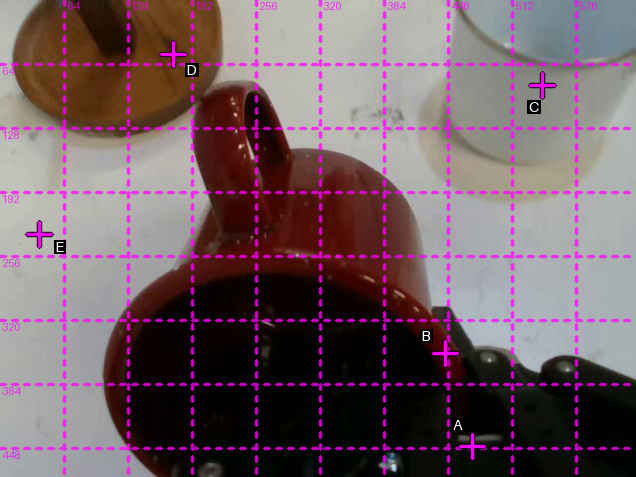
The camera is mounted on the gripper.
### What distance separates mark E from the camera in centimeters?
38.3 centimeters

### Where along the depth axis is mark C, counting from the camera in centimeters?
28.6 centimeters

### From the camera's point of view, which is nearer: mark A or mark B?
mark A

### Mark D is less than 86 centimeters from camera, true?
yes

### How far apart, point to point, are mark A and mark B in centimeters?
2.6 centimeters

